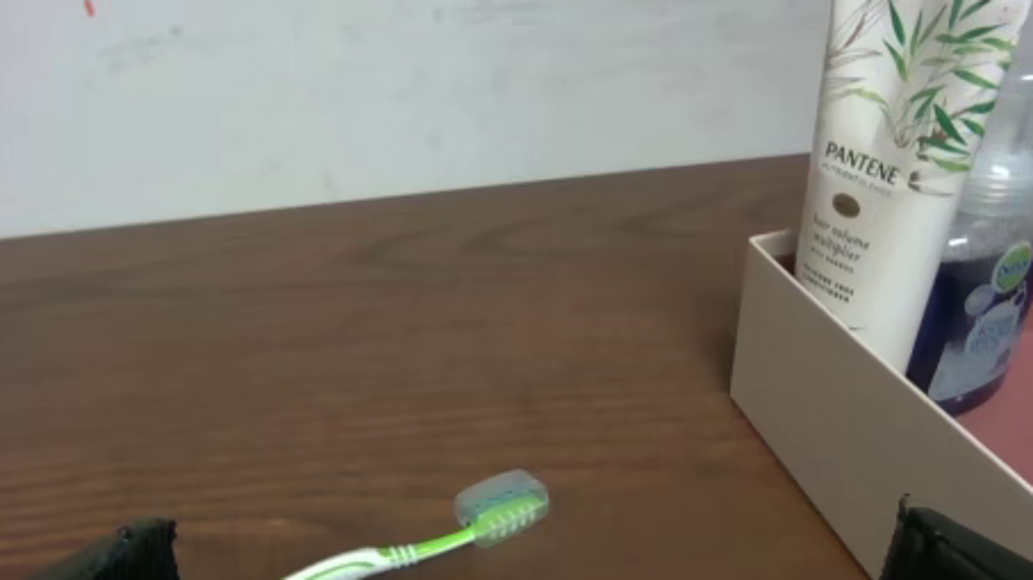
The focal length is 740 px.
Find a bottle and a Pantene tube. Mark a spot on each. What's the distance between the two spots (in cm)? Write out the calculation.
Bottle: at (1004, 228), depth ≈ 30.4 cm
Pantene tube: at (929, 12), depth ≈ 23.9 cm
Offset in the image plane ≈ 9.4 cm
Depth offset = 30.4 - 23.9 = 6.5 cm
Distance = sqrt(offset in the image plane^2 + depth offset^2) = sqrt(9.4^2 + 6.5^2) = 11.4 cm
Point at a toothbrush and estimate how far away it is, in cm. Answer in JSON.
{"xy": [503, 503], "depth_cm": 31.8}
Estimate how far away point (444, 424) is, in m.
0.377
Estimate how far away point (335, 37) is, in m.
0.550
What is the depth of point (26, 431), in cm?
38.6
